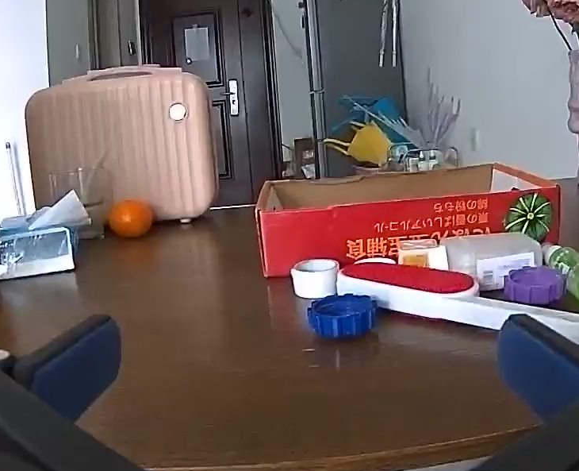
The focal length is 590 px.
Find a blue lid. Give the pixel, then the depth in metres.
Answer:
(340, 317), 0.436 metres

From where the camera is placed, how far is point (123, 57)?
451.1cm

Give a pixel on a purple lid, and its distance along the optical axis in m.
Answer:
(534, 284), 0.456 m

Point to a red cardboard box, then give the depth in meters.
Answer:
(411, 226), 0.593 meters

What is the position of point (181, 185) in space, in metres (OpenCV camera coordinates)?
(-0.168, -0.076, 0.911)

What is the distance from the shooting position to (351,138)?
128.71 inches

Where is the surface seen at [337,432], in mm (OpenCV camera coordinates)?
(26, 109, 316)

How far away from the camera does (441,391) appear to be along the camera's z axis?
0.347 m

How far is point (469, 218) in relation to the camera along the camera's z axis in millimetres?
590

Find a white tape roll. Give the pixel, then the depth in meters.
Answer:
(315, 276), 0.536 meters

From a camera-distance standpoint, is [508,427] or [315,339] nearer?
[508,427]

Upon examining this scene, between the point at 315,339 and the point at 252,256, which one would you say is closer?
the point at 315,339

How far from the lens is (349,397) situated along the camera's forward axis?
352 mm

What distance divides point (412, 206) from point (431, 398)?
281 mm

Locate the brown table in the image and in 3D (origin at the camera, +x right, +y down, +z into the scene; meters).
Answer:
[197, 357], at (-0.068, 0.090, 0.428)

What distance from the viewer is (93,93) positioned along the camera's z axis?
86.6 cm

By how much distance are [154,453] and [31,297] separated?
0.357m

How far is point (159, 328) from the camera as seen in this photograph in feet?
1.624

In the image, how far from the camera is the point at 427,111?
116.90 inches

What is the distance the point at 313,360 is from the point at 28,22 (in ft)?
9.903

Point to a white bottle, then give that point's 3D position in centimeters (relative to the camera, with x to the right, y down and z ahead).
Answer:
(488,256), at (17.2, 2.1, 49.5)

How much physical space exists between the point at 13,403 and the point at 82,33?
3.858 meters
